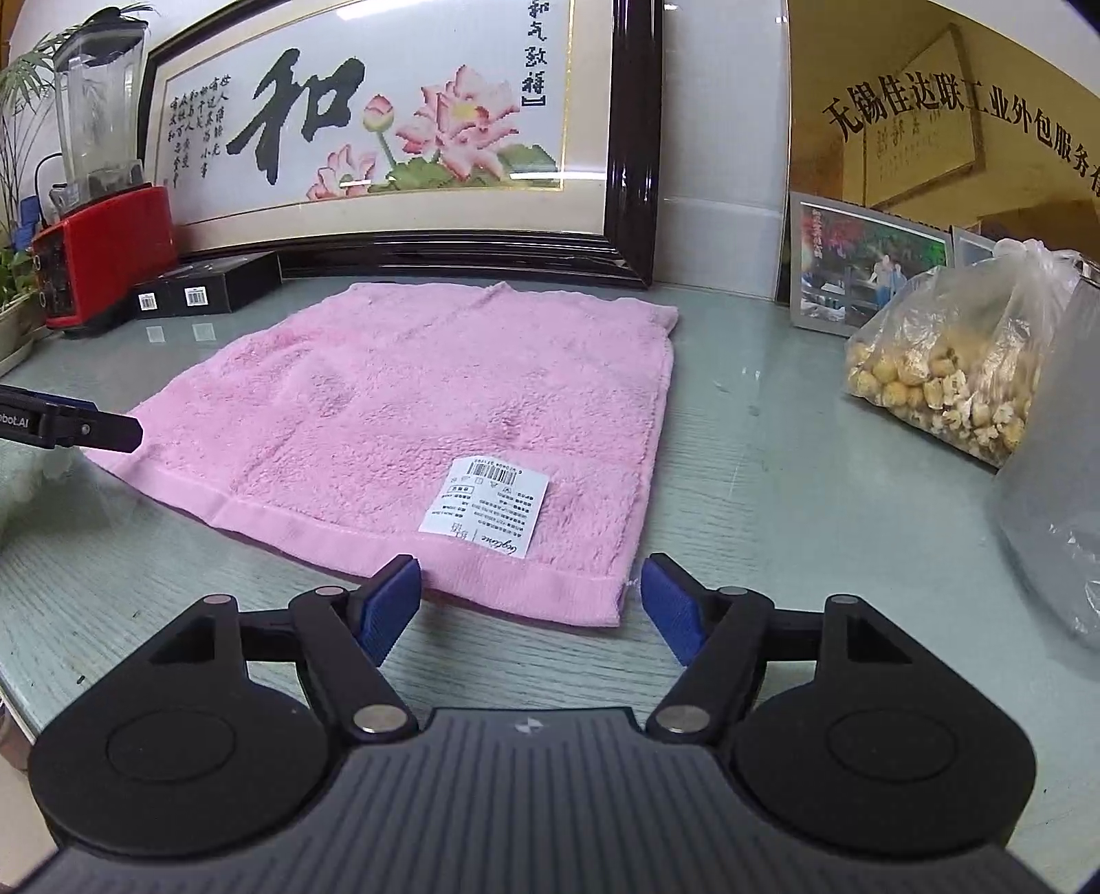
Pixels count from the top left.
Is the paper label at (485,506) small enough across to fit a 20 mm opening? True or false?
false
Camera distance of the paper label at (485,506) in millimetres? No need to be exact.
about 179 mm
